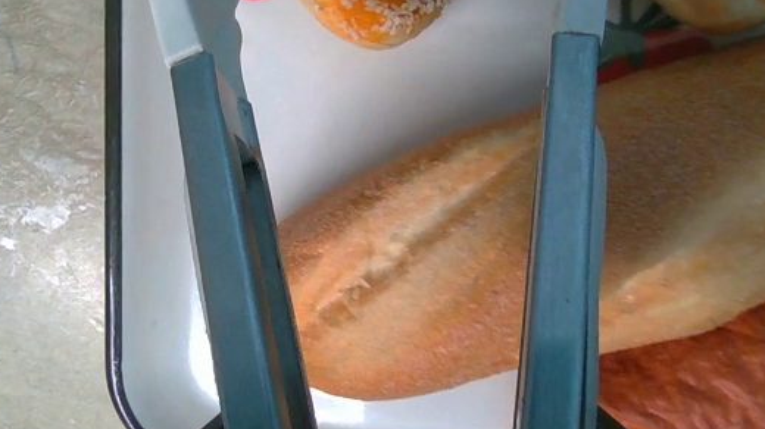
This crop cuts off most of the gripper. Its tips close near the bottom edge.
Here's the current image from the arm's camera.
Please report the distance between the fingertips and the long loaf at pixel (417, 259). [centimeters]
5.5cm

